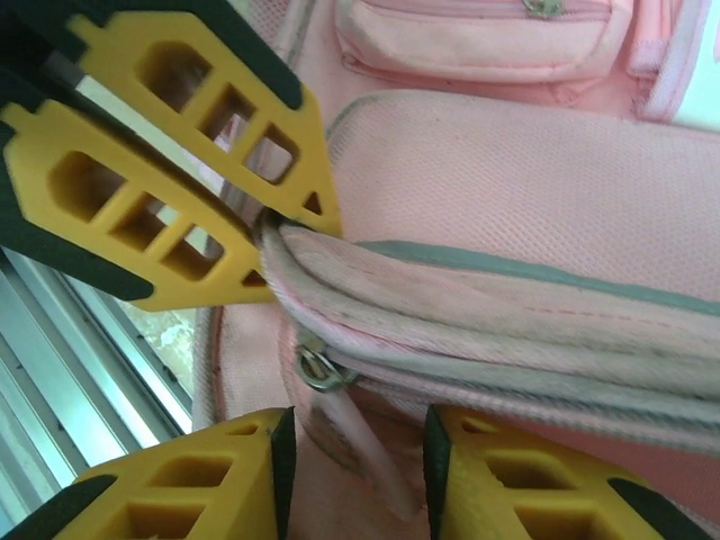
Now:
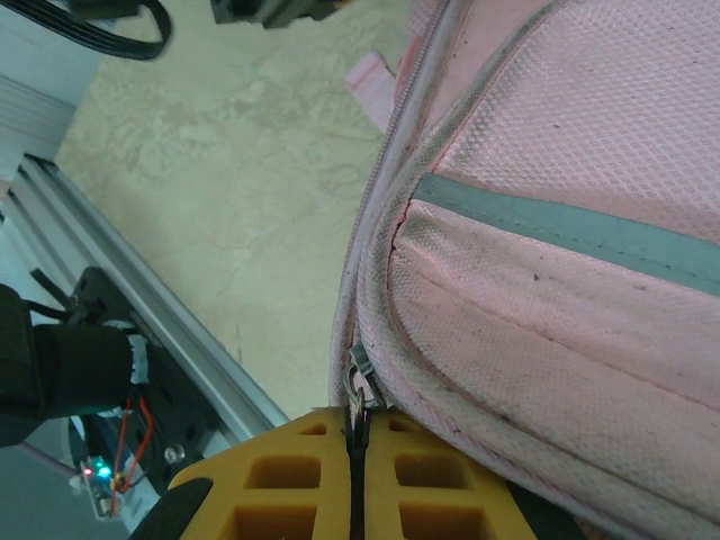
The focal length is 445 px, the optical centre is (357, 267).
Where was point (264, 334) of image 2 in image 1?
hidden
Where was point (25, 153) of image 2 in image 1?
out of view
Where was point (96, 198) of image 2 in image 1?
out of view
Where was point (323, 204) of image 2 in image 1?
hidden
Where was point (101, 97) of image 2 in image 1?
out of view
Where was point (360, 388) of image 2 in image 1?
moved
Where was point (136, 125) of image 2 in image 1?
out of view
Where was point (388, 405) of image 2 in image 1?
on the gripper
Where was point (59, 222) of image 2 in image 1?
out of view
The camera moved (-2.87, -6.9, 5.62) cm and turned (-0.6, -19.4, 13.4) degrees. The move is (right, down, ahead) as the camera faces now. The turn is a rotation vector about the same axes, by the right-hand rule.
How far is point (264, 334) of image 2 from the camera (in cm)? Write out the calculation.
Same point in image 1: hidden, so can't triangulate
Estimated depth ≈ 27.8 cm
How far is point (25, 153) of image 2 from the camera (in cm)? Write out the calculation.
Same point in image 1: out of view, so can't triangulate
Estimated depth ≈ 49.2 cm
